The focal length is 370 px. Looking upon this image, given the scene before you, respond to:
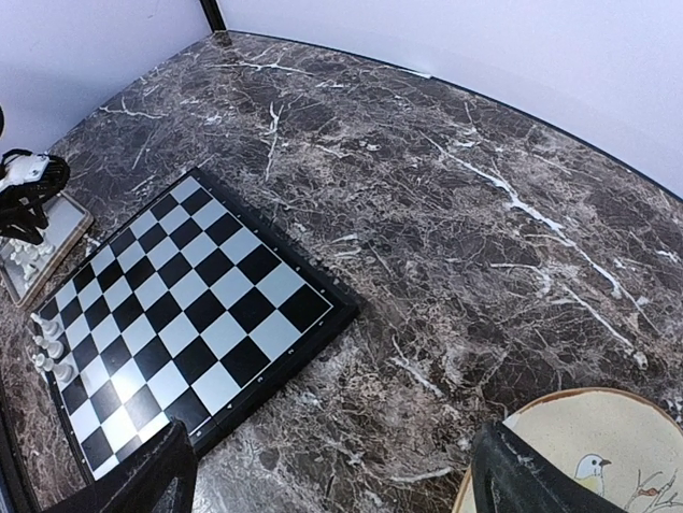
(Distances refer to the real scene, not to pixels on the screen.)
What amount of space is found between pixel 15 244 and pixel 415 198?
0.595m

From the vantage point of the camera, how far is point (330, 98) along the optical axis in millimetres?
482

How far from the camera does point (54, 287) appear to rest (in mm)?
374

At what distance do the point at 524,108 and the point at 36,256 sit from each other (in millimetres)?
723

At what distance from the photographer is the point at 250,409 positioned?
0.254 metres

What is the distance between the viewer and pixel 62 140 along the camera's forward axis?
0.621m

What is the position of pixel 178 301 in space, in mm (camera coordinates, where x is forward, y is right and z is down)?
(311, -148, 41)

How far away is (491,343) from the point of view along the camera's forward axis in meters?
0.263

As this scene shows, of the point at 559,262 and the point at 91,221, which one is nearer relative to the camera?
the point at 559,262

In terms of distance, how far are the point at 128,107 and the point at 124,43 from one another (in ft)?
0.731

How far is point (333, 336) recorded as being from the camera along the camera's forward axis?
28.2cm

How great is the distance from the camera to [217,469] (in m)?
0.239

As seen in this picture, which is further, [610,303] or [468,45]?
[468,45]

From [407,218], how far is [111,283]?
12.28 inches

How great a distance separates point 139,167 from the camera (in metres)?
0.478

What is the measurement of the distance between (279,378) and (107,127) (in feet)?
2.064

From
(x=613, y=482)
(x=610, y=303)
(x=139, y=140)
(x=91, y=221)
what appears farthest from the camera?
(x=139, y=140)

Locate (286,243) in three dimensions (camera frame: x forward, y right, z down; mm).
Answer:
(329, -49, -12)

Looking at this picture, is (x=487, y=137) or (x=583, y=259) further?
(x=487, y=137)

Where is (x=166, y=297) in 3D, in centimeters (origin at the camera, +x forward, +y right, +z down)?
(31.5, -16.3, 3.8)

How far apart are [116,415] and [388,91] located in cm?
49.4

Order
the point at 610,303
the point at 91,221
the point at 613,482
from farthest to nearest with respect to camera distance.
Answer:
1. the point at 91,221
2. the point at 610,303
3. the point at 613,482

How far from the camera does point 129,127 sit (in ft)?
1.846
